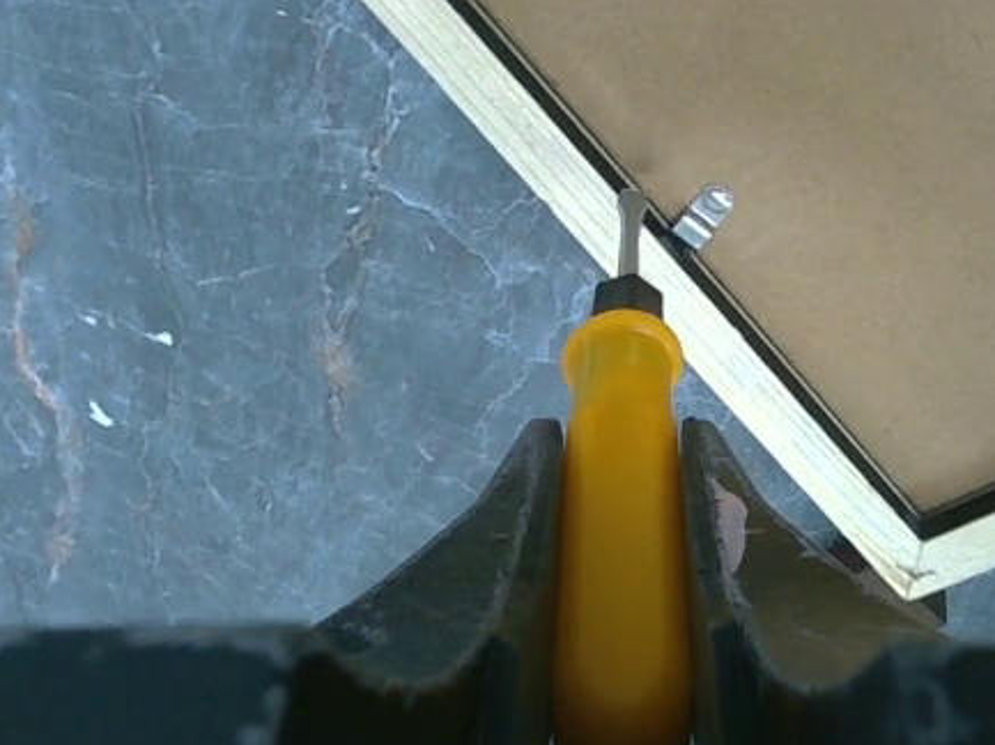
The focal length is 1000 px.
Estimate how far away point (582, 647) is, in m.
0.100
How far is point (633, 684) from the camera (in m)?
0.096
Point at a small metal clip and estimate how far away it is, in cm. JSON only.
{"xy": [706, 212], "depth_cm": 22.3}
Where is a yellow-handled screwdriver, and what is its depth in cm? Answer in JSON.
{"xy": [626, 564], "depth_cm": 10.9}
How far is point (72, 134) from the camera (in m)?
0.264
